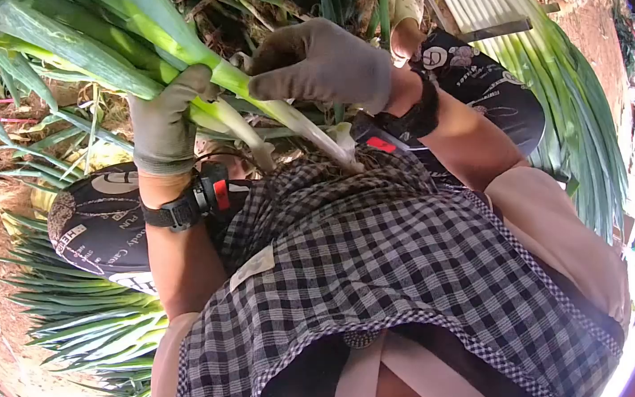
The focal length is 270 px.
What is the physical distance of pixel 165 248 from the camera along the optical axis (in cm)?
26.6

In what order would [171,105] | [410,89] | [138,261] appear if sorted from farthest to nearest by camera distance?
1. [138,261]
2. [410,89]
3. [171,105]

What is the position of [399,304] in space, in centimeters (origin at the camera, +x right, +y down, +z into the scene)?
(5.1, 6.4, 15.3)

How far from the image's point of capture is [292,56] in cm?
21.9

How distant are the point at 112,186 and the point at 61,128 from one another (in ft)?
1.91

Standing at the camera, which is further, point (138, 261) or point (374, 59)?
point (138, 261)

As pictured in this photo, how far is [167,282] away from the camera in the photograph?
28.0 cm

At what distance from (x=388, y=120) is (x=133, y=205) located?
1.020 ft

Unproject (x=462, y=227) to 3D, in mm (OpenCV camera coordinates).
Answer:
(117, 25, 198)

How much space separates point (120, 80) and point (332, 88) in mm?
164

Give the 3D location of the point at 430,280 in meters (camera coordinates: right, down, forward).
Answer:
(0.078, 0.056, 0.170)

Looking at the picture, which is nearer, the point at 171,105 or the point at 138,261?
the point at 171,105

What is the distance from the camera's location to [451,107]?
0.24 metres

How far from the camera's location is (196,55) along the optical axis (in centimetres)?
18.5

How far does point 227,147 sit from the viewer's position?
618mm

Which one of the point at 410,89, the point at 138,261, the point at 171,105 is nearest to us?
the point at 171,105

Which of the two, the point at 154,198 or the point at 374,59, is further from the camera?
the point at 154,198

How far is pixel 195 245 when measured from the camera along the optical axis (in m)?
0.29

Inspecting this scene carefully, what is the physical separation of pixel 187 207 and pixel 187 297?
0.12m

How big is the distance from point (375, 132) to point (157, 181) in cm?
22.8

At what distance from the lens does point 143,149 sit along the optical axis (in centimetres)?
21.0

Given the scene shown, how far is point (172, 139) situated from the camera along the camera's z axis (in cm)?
21.6

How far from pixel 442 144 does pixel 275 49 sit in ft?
0.64
